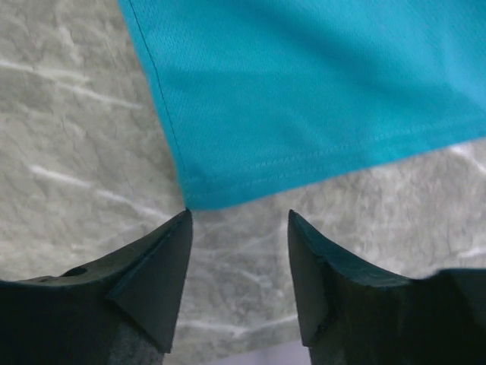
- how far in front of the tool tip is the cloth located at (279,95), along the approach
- Around 3.5 cm
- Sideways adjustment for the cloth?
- 1.9 cm to the right
